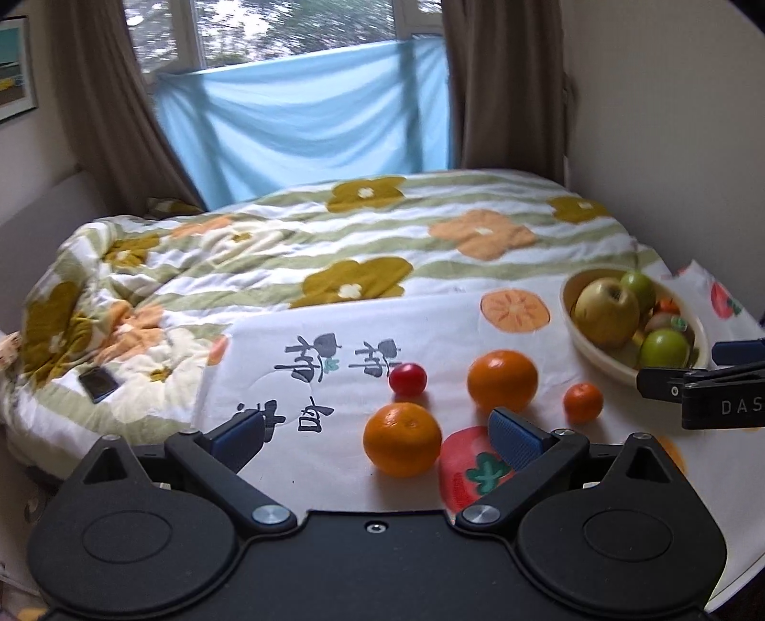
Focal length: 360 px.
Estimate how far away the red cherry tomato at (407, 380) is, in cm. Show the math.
Actual size ≈ 3.4 cm
Edge pixels: (389, 383), (427, 378)
Size in pixels = √((427 - 389)² + (383 - 378)²) = 38 px
Distance from the camera = focal length · actual size / size in pixels = 360 · 3.4 / 38 = 32.2 cm
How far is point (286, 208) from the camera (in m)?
1.16
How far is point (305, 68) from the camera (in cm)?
118.2
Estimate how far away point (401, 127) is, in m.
1.40
